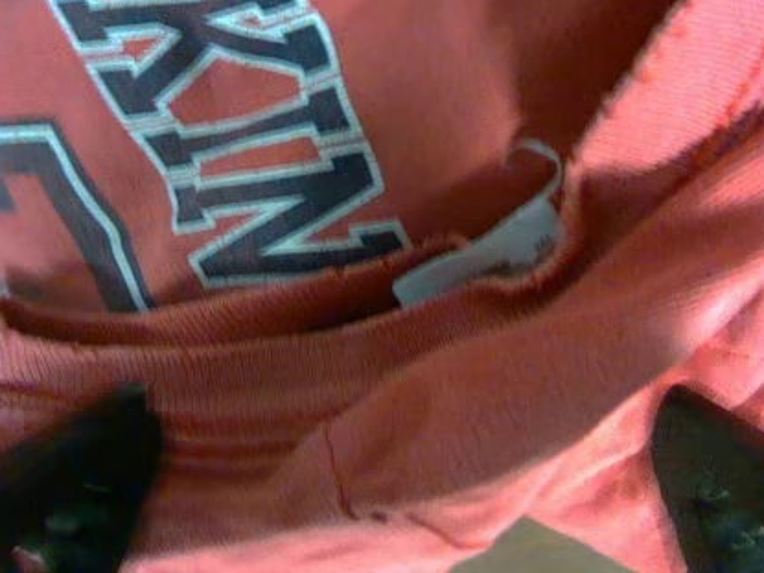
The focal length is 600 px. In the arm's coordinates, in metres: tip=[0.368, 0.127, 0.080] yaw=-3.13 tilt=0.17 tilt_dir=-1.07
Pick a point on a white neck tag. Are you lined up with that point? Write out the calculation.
White neck tag: pixel (520, 242)
Where the gripper would land: (400, 458)
Offset right in the image: about 0.018 m
Offset up in the image: about 0.033 m
Image right, in the arm's axes = (cos(yaw), sin(yaw)) = (cos(-3.13), sin(-3.13)) = (-1.000, -0.012)
Image up, in the arm's axes = (-sin(yaw), cos(yaw)) = (0.012, -1.000)
Move = offset right * image right + offset up * image up = 0.018 * (-1.000, -0.012) + 0.033 * (0.012, -1.000) = (-0.018, -0.033) m
Goal = tip + move = (0.368, 0.127) + (-0.018, -0.033) = (0.350, 0.094) m
Length of the move = sqrt((-0.018)^2 + (-0.033)^2) = 0.038 m
Lined up (within 0.02 m)? 0.038 >= 0.02, so no
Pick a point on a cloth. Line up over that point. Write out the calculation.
Cloth: pixel (232, 93)
Where the gripper would land: (400, 458)
Offset right in the image: about -0.033 m
Offset up in the image: about 0.055 m
Image right, in the arm's axes = (cos(yaw), sin(yaw)) = (cos(-3.13), sin(-3.13)) = (-1.000, -0.012)
Image up, in the arm's axes = (-sin(yaw), cos(yaw)) = (0.012, -1.000)
Move = offset right * image right + offset up * image up = -0.033 * (-1.000, -0.012) + 0.055 * (0.012, -1.000) = (0.034, -0.055) m
Goal = tip + move = (0.368, 0.127) + (0.034, -0.055) = (0.402, 0.072) m
Length of the move = sqrt(0.034^2 + (-0.055)^2) = 0.065 m
Lined up to begin with (within 0.02 m)? 0.065 >= 0.02, so no
